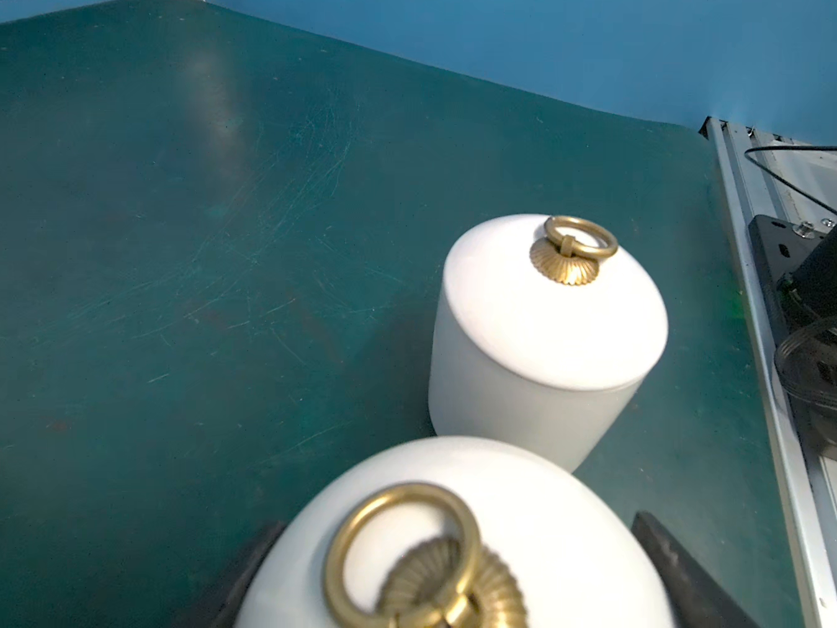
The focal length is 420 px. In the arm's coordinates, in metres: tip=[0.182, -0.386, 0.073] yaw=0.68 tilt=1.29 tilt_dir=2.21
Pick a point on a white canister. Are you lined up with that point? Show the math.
White canister: at (449, 528)
Where the gripper would land if lowered straight down: (432, 601)
Gap right in the image ≈ -0.005 m, after correcting for the viewing angle (in raw pixels, the point is right of the landing spot)
Gap up in the image ≈ -0.009 m, after correcting for the viewing angle (in raw pixels, the point is above the landing spot)
Image right, in the arm's axes = (cos(yaw), sin(yaw)) = (cos(0.68), sin(0.68)) = (0.778, 0.629)
Image up, in the arm's axes = (-sin(yaw), cos(yaw)) = (-0.629, 0.778)
Move = gap right * image right + gap up * image up = -0.005 * (0.778, 0.629) + (-0.009) * (-0.629, 0.778) = (0.002, -0.010) m
Goal = tip + move = (0.182, -0.386) + (0.002, -0.010) = (0.184, -0.396) m
Length of the move = sqrt(0.002^2 + (-0.010)^2) = 0.010 m
Lined up (within 0.02 m)? 0.010 < 0.02, so yes
